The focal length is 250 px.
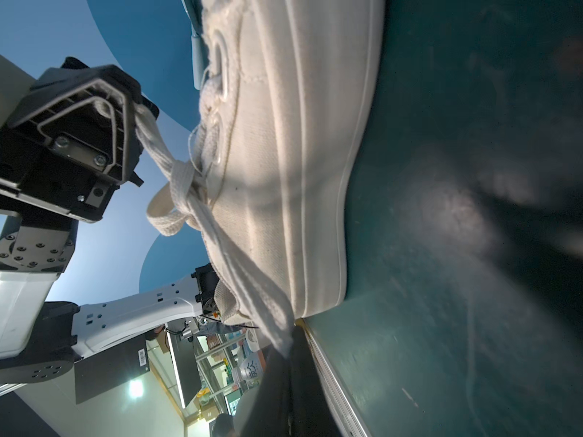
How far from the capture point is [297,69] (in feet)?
0.25

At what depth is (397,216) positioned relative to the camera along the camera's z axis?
0.11m

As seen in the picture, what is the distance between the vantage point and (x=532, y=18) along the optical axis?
4.9 cm

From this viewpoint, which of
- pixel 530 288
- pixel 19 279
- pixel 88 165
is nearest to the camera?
pixel 530 288

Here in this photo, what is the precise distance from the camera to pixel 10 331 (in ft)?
1.01

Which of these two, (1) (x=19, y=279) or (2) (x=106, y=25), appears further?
(2) (x=106, y=25)

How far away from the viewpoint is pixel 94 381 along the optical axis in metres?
0.89

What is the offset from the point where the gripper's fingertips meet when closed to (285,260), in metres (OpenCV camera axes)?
(0.001, -0.023, 0.036)

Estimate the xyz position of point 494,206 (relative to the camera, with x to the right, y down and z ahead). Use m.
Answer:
(0.056, -0.003, 0.069)

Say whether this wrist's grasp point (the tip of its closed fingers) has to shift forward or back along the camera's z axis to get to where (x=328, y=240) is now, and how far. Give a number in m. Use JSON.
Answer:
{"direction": "forward", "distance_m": 0.042}

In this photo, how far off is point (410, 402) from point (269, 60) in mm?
182

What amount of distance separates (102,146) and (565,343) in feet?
0.72

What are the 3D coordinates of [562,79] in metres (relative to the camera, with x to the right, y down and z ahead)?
(0.054, -0.026, 0.049)

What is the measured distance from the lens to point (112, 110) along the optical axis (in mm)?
129

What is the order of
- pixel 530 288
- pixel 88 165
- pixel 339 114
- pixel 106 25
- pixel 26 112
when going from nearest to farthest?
1. pixel 530 288
2. pixel 339 114
3. pixel 26 112
4. pixel 88 165
5. pixel 106 25

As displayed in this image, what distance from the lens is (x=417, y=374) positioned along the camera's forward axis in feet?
0.44

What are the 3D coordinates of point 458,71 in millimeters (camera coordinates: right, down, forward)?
(45, -37, 65)

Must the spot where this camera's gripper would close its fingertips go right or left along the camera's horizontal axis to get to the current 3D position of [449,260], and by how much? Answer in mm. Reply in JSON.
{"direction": "right", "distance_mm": 60}

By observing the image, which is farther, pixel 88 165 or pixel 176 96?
pixel 176 96

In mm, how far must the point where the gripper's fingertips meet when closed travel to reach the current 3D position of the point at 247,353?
1241

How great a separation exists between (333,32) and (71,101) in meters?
0.15

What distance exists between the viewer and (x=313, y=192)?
11.5cm

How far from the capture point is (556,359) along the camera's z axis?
0.228 feet

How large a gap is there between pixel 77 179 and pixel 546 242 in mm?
230

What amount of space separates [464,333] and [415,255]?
0.097 ft

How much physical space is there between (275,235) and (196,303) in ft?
1.28

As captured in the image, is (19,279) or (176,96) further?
(176,96)
